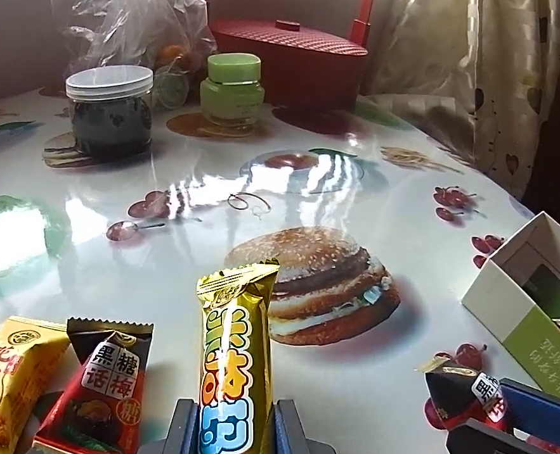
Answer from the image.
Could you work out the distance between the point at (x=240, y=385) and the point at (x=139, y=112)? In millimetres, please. Looks like 255 millimetres.
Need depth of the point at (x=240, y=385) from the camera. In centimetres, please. Depth: 10.7 centimetres.
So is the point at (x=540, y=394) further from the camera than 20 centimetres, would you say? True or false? false
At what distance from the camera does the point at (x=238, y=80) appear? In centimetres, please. 34.0 centimetres from the camera.
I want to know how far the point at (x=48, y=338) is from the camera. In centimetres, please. 13.4 centimetres or so.
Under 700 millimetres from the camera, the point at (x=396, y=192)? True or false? true
